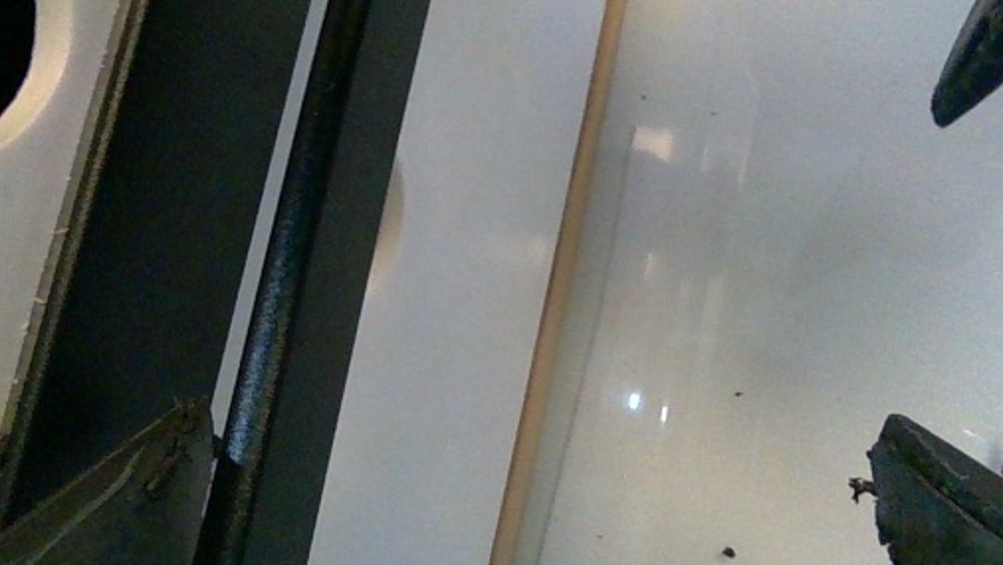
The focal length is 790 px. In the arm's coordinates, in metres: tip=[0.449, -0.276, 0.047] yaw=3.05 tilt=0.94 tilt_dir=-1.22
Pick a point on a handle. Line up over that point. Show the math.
Handle: pixel (300, 240)
Spot straight below the gripper: (749, 481)
Gap right in the picture ≈ -0.015 m
Gap up in the picture ≈ 0.020 m
Picture right, in the arm's axes = (cos(yaw), sin(yaw)) = (cos(3.05), sin(3.05)) = (-0.996, 0.091)
Picture up, in the arm's axes = (-sin(yaw), cos(yaw)) = (-0.091, -0.996)
Move = gap right × picture right + gap up × picture up = -0.015 × (-0.996, 0.091) + 0.020 × (-0.091, -0.996) = (0.013, -0.021) m
Goal = tip + move = (0.449, -0.276) + (0.013, -0.021) = (0.462, -0.297) m
Length of the move = √(0.013² + (-0.021)²) = 0.025 m
Lined up to begin with (within 0.02 m)? 0.025 ≥ 0.02, so no
